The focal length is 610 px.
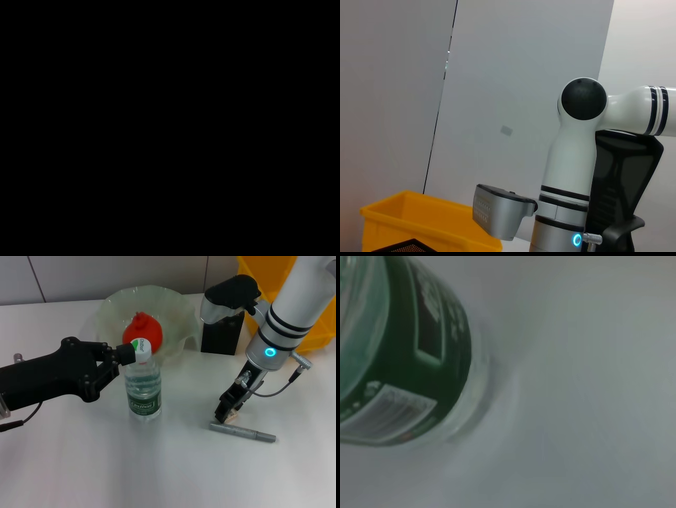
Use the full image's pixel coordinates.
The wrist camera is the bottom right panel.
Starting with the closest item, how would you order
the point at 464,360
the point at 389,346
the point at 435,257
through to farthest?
the point at 389,346 < the point at 464,360 < the point at 435,257

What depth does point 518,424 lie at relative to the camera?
212 millimetres

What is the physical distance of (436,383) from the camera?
0.171 m

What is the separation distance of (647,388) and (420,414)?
3.01 inches

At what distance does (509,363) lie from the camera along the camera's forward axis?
21.7 centimetres

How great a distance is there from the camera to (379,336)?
0.139 metres

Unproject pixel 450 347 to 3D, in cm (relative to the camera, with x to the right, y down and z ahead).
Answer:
(-1.6, -1.0, 17.4)

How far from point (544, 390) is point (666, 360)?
4.3 centimetres

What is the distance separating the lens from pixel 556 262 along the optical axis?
0.218m

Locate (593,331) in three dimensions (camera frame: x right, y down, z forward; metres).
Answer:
(0.030, -0.018, 0.210)

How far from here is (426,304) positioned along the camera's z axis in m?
0.160

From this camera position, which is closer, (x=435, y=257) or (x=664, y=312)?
(x=664, y=312)

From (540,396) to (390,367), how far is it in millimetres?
75

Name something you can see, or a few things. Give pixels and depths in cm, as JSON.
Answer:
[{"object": "bottle", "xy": [356, 342], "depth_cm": 13.3}]

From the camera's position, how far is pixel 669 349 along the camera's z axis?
0.202m

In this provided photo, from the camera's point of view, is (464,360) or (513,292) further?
(513,292)

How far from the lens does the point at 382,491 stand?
221 mm
